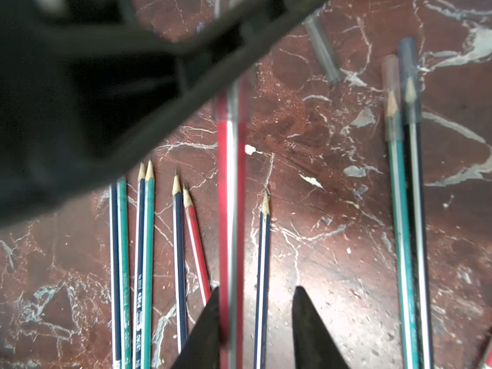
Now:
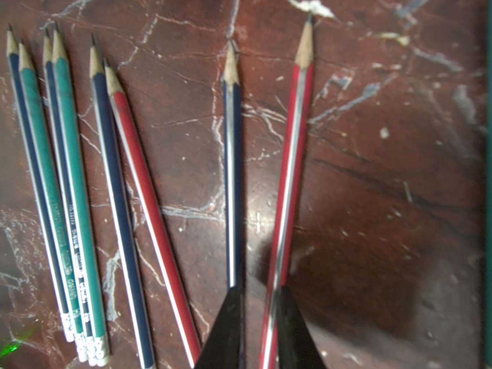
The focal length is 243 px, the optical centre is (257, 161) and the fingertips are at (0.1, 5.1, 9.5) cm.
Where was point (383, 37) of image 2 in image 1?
[347, 202]
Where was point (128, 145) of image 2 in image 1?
[193, 239]
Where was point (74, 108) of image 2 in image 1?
[153, 208]
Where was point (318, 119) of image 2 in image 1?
[314, 238]
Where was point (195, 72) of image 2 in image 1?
[243, 201]
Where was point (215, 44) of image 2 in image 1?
[256, 188]
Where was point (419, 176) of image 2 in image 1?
[366, 276]
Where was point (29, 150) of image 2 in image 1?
[113, 232]
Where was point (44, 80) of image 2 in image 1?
[136, 189]
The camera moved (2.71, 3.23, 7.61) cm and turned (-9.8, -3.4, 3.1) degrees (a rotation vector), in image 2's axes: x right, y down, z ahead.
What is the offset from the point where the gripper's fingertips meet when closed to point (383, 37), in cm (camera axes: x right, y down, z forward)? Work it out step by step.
Same point in image 1: (347, 202)
Lens distortion: small, but non-square pixels can throw off triangulation
Depth by eye ≈ 7.8 cm
Right of the camera ≈ 4.1 cm
Down from the camera ≈ -3.7 cm
Offset = (right, down, depth) - fingertips = (4.1, -3.7, 7.8) - (0.1, 5.1, 9.5) = (4.0, -8.8, -1.7) cm
Would closing now pinch that exact spot? no
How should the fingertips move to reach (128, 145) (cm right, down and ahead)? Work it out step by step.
Same point in image 1: (193, 239)
Lens distortion: small
With the camera's turn undone = (193, 239) rotated by (9.8, 3.4, -3.1) degrees = (213, 197)
Parallax in x = 213 - 128 = 85 px
Pixels from centre = 213 - 257 = -44 px
Depth = (focal length × move right - pixels from centre × move ahead) / parallax = (243 × 2.71 - (-44) × 7.61) / 85 = (658.53 - (-334.84)) / 85 = 993.37 / 85 = 11.7 cm
Right of the camera = (x - centre x) × depth / focal length = (128 - 257) × 11.7 / 243 = -6.2 cm
Down from the camera = (y - centre y) × depth / focal length = (145 - 161) × 11.7 / 243 = -0.8 cm
Offset = (right, down, depth) - fingertips = (-6.2, -0.8, 11.7) - (0.1, 5.1, 9.5) = (-6.3, -5.9, 2.2) cm
Would closing now pinch that exact spot? no
